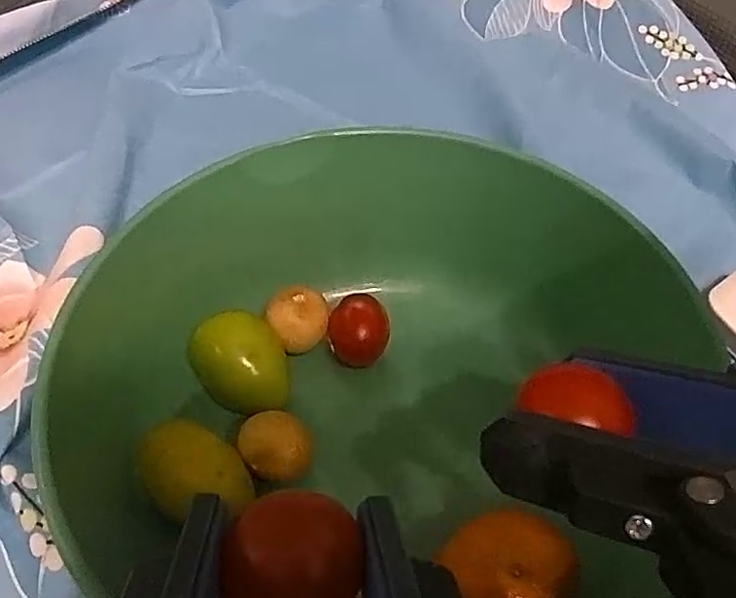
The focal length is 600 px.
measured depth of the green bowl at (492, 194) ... 22.6 cm
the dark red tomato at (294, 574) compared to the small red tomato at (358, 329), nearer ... the dark red tomato
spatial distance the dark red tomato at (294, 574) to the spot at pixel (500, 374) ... 15.8 cm
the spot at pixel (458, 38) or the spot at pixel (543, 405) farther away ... the spot at pixel (458, 38)
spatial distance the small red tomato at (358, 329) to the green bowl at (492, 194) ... 7.4 cm
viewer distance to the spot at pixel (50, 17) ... 39.8 cm
